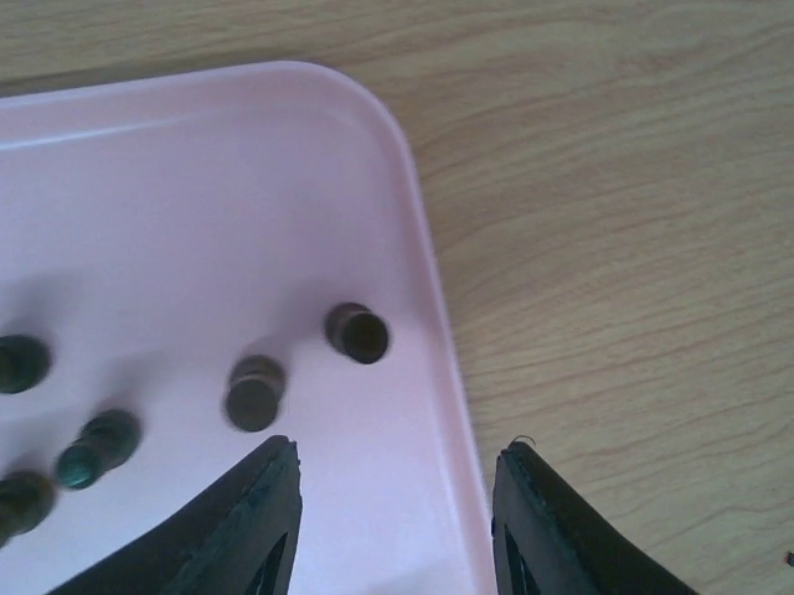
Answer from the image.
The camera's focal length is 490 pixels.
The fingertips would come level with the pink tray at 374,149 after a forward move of 8 centimeters.
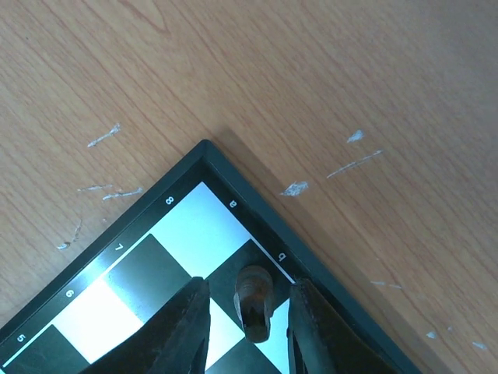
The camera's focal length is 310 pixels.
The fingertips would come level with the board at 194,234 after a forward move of 4 centimeters.
